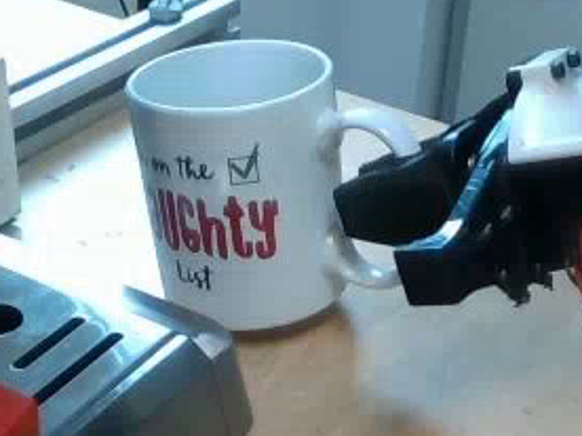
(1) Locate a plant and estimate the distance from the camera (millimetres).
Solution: I don't see any plant in this image.
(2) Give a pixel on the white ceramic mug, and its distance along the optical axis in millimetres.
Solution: column 230, row 194, 479 mm
